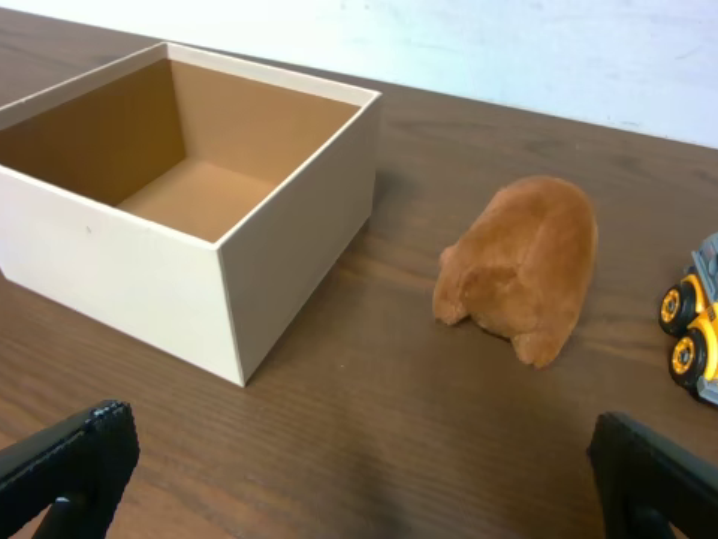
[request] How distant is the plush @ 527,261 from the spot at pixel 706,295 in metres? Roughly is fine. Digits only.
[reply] 0.12
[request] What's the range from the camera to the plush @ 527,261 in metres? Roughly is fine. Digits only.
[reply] 0.26
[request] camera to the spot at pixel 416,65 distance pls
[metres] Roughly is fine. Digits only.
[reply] 0.58
